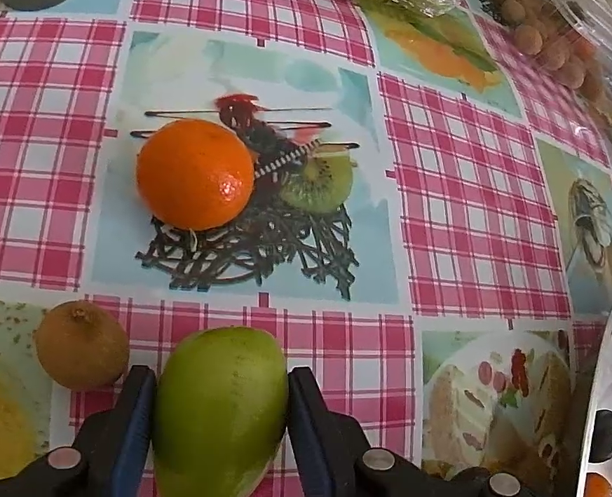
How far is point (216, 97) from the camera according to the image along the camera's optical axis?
166 millimetres

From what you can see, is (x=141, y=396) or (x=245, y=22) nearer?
(x=141, y=396)

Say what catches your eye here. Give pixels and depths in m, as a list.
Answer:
- loose orange (196, 175): 0.121 m
- green mango (217, 443): 0.094 m
- brown round fruit (83, 344): 0.098 m

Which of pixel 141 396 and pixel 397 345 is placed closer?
pixel 141 396

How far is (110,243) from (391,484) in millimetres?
111

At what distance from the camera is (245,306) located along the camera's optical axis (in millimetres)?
142

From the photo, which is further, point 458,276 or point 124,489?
point 458,276

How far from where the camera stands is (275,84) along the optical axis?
0.180 m

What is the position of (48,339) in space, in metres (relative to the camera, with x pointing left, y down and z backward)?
(0.067, 0.024, -0.097)

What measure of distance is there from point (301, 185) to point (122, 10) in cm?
11.7

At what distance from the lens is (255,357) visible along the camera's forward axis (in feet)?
0.347

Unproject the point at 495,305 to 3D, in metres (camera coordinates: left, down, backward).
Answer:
(-0.091, 0.025, -0.189)

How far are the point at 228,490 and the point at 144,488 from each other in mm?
34

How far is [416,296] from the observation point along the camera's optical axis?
17.1cm

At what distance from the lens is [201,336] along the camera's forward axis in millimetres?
107

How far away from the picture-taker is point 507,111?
249mm

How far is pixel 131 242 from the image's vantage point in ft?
0.441

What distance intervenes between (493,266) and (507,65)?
18.1cm
